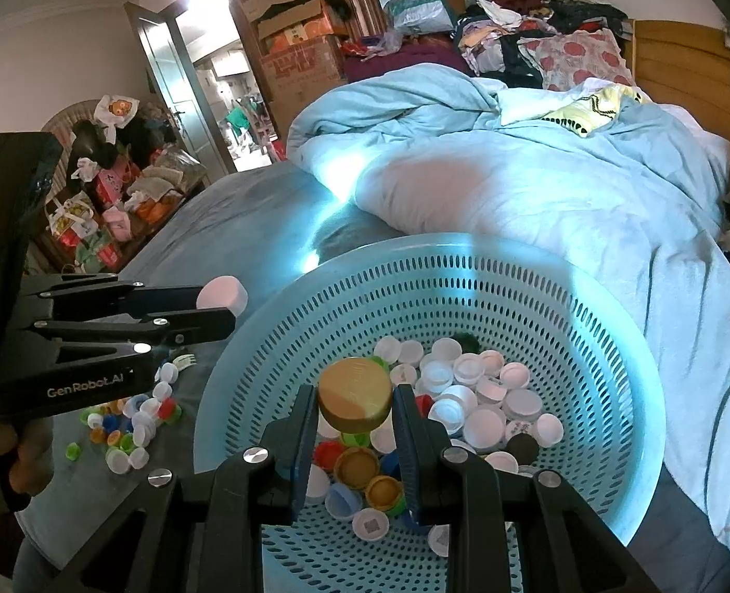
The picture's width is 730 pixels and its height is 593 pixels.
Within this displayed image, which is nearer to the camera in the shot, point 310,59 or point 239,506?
point 239,506

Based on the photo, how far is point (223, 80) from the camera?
3502 mm

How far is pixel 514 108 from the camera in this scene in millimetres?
709

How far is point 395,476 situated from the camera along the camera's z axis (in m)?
0.238

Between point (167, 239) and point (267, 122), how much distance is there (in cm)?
397.3

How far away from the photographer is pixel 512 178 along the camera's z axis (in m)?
0.441

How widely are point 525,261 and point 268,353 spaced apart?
26.7cm

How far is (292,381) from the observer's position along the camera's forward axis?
1.032 ft

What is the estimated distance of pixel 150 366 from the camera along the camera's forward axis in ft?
0.330

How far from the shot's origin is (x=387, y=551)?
0.195 metres

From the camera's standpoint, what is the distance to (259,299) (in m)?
0.505

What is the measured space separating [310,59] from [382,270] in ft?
5.076

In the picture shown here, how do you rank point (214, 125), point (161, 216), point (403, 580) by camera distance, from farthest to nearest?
point (214, 125) → point (161, 216) → point (403, 580)

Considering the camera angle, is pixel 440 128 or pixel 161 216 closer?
pixel 440 128

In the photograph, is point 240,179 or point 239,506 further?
point 240,179

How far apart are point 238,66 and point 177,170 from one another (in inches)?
124.43

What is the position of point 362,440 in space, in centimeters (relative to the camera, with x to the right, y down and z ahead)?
(-0.1, 13.2, 27.3)

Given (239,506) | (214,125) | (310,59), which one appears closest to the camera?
(239,506)

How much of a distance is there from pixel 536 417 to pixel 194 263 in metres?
0.738

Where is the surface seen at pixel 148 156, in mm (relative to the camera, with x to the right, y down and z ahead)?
(-1399, -947, 1594)

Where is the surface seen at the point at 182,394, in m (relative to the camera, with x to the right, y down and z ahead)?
(-0.249, 0.133, 0.373)

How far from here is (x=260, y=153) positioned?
3.939m

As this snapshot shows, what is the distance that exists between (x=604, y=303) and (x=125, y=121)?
2.269 metres
